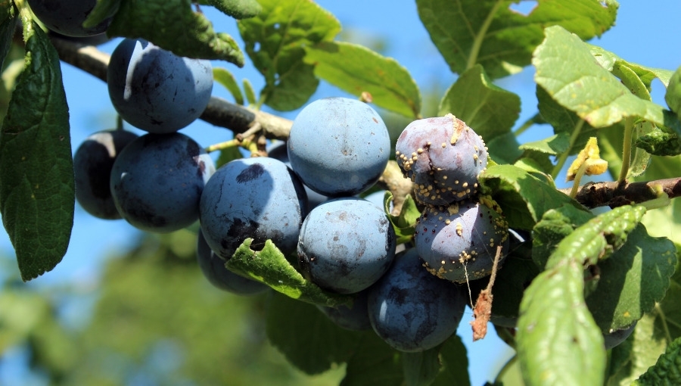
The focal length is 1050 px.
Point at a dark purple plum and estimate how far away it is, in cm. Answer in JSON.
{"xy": [253, 206], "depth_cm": 27.2}
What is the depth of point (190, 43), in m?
0.233
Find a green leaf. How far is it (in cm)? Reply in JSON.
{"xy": [585, 82], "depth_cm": 22.8}
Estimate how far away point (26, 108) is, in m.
0.252
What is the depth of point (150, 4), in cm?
23.1
